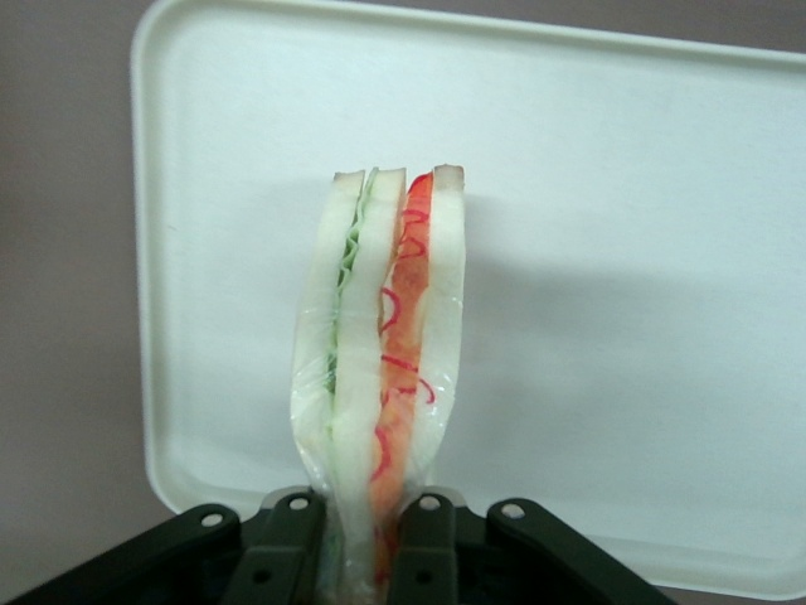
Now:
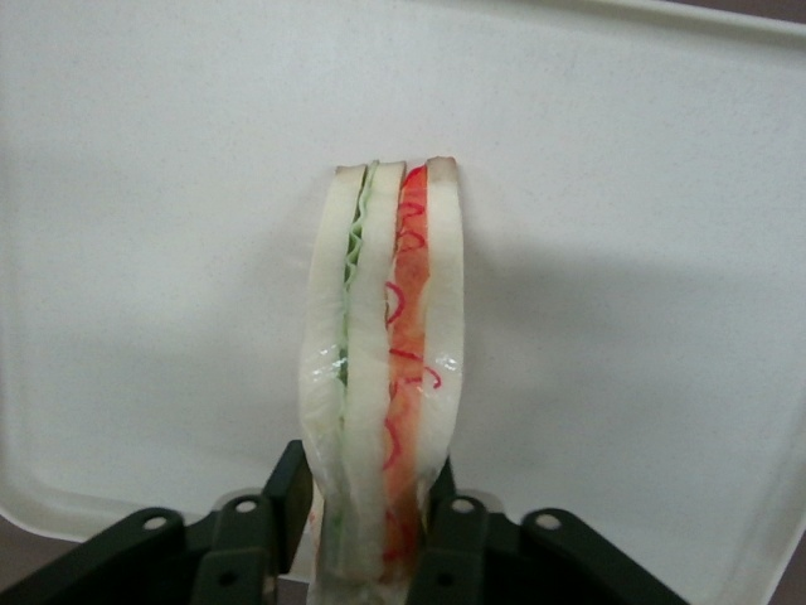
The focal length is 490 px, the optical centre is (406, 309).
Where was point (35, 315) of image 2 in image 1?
[202, 330]
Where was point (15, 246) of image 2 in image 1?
[189, 271]
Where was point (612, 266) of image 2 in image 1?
[703, 266]
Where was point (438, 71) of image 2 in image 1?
[557, 110]
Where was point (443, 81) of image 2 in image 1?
[561, 118]
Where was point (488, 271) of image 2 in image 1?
[596, 275]
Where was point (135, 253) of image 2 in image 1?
[291, 273]
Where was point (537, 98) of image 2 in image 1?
[639, 129]
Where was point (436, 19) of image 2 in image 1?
[555, 69]
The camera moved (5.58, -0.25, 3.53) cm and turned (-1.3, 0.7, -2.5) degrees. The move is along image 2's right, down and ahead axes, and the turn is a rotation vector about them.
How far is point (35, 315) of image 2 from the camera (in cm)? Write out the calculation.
Same point in image 1: (202, 330)
Lens distortion: small
Without the rotation = (202, 330) rotated by (1.3, -0.7, 2.5) degrees = (195, 310)
Parallax in x = 195 − 35 = 160 px
Pixels from centre = 195 − 406 = -211 px
Depth = (focal length × move right − pixels from centre × move ahead) ÷ parallax = (490 × 5.58 − (-211) × 3.53) ÷ 160 = (2734.2 − (-744.83)) ÷ 160 = 3479.03 ÷ 160 = 21.7 cm
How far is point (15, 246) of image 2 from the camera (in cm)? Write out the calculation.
Same point in image 1: (189, 271)
Lens distortion: small
Without the rotation = (189, 271) rotated by (1.3, -0.7, 2.5) degrees = (183, 250)
Parallax in x = 183 − 15 = 168 px
Pixels from centre = 183 − 406 = -223 px
Depth = (focal length × move right − pixels from centre × move ahead) ÷ parallax = (490 × 5.58 − (-223) × 3.53) ÷ 168 = (2734.2 − (-787.19)) ÷ 168 = 3521.39 ÷ 168 = 21.0 cm
